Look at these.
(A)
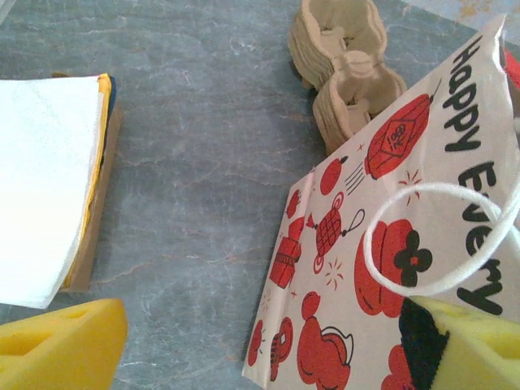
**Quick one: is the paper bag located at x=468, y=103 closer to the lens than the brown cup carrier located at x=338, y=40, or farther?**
closer

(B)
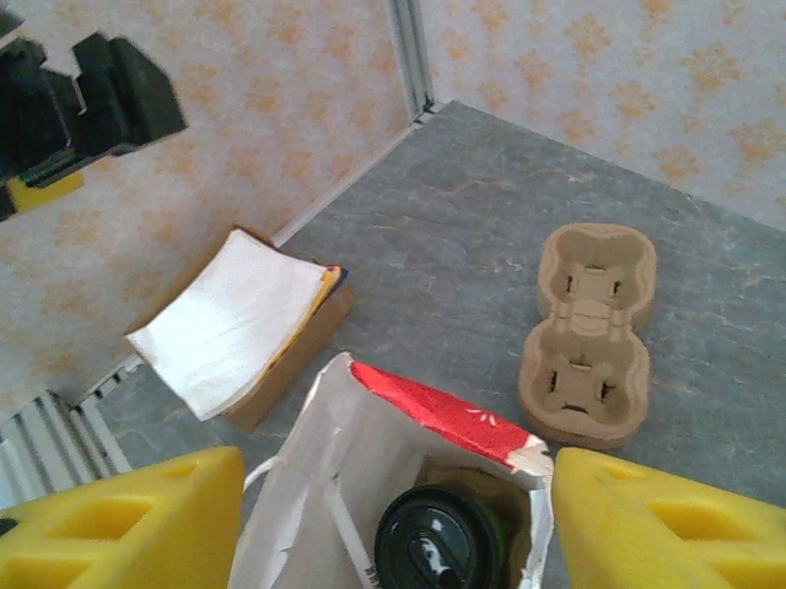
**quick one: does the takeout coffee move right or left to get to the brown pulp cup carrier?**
right

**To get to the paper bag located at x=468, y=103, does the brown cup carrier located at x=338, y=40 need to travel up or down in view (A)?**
down

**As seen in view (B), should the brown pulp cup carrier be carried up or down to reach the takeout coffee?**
down

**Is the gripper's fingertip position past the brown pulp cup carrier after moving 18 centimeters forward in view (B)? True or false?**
false

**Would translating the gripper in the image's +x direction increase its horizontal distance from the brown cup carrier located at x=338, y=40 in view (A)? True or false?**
false

